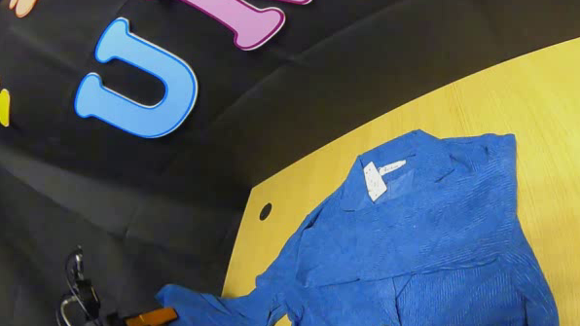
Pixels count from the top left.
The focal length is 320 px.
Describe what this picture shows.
A blue collared garment lies on a light wooden surface in front of a black backdrop with colourful letters, with part of a dark device at the lower left.
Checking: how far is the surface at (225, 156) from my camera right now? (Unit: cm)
Around 84 centimetres.
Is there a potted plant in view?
No, there is no potted plant in view.
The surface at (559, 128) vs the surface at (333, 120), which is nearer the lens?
Going with the surface at (559, 128).
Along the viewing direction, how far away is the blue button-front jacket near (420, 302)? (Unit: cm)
The depth is 31 centimetres.
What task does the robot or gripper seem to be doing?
It seems to be handling a piece of clothing on a table, perhaps to fold or straighten it.
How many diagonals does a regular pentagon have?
A regular pentagon has five diagonals.
